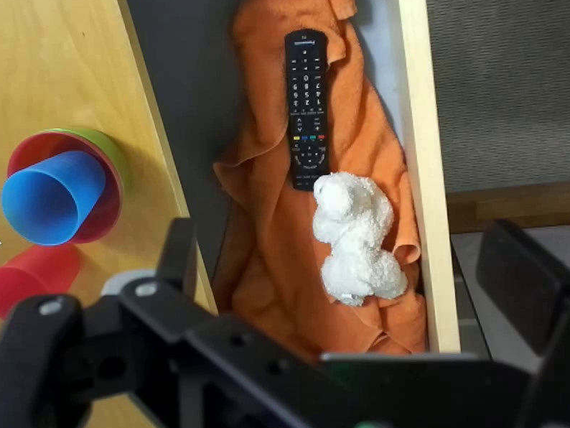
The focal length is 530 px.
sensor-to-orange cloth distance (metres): 0.777
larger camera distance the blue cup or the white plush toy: white plush toy
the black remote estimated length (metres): 0.209
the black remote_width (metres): 0.050
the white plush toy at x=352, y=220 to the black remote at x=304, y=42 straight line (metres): 0.229
